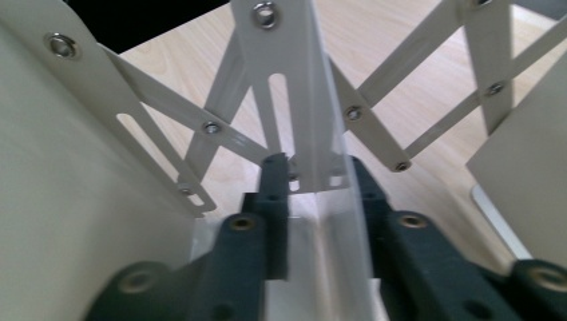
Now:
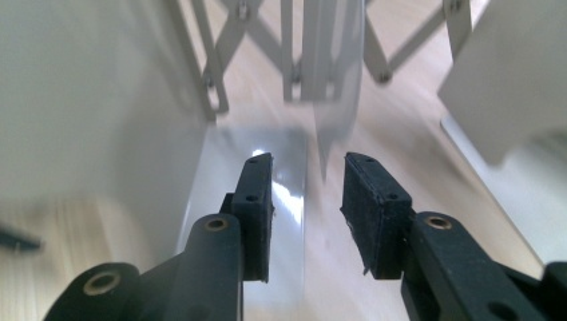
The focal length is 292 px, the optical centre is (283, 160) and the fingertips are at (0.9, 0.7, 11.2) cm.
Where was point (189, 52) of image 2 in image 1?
[153, 168]
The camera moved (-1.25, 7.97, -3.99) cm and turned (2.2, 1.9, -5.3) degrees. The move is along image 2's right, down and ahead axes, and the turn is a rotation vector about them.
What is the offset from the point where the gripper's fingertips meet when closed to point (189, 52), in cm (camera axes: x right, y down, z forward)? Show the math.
Same point in image 1: (153, 168)
Lens distortion: small
Corrected for the turn = (153, 168) rotated by (-2.2, -1.9, 5.3) degrees = (140, 167)
Parallax in y = 167 - 52 = 115 px
Pixels from centre = 167 - 160 = 7 px
Depth = (focal length * move down - pixels from centre * move ahead) / parallax = (292 * 7.97 - 7 * (-3.99)) / 115 = (2327.24 - (-27.93)) / 115 = 2355.17 / 115 = 20.5 cm
Right of the camera = (x - centre x) * depth / focal length = (189 - 283) * 20.5 / 292 = -6.6 cm
Down from the camera = (y - centre y) * depth / focal length = (52 - 160) * 20.5 / 292 = -7.6 cm
Offset = (right, down, depth) - fingertips = (-6.6, -7.6, 20.5) - (0.9, 0.7, 11.2) = (-7.5, -8.3, 9.3) cm
Would the fingertips close on that exact spot? no
